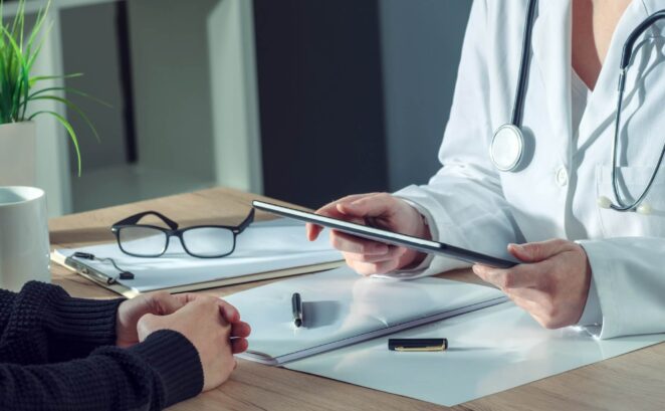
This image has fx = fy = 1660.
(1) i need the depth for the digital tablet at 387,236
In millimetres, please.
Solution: 1480 millimetres.
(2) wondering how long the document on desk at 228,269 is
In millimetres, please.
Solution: 289 millimetres.
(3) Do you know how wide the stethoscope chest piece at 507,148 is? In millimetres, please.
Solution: 48 millimetres.
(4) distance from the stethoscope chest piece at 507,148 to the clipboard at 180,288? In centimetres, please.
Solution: 38.2 centimetres.
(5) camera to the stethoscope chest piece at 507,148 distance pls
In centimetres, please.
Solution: 175.0 centimetres.
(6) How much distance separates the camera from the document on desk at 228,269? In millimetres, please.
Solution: 1679 millimetres.
